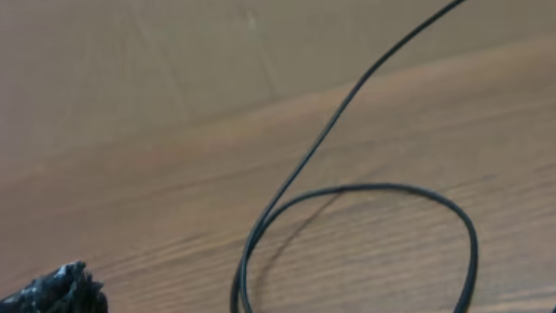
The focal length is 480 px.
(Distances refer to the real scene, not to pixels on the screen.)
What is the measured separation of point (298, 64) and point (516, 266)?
0.400 meters

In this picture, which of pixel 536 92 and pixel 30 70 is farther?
pixel 30 70

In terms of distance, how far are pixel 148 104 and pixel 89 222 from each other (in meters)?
0.199

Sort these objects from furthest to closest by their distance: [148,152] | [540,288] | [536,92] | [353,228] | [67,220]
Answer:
[148,152], [67,220], [536,92], [353,228], [540,288]

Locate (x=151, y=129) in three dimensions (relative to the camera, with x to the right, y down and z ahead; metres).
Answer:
(-0.181, -0.041, 0.721)

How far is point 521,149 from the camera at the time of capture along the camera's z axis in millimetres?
383

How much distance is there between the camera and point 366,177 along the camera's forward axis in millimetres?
435

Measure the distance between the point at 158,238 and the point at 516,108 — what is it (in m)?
0.367

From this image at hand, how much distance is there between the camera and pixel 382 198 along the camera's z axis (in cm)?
40.3

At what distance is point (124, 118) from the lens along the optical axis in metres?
0.720

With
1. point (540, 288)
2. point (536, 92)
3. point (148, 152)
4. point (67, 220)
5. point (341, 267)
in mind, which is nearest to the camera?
point (540, 288)

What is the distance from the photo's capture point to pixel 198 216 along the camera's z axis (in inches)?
19.38

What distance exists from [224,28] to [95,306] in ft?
1.816

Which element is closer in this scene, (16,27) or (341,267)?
(341,267)

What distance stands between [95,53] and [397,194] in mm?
473

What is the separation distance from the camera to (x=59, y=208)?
2.055ft

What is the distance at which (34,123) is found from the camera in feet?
2.473

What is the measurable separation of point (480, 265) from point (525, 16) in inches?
14.51

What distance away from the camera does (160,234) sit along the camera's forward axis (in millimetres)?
491

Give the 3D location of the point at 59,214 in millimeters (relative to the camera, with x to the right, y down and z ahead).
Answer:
(-256, 67, 611)

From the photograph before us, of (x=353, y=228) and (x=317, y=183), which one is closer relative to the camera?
(x=353, y=228)

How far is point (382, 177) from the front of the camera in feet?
1.397

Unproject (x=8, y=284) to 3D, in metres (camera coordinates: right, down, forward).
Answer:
(-0.266, 0.125, 0.522)
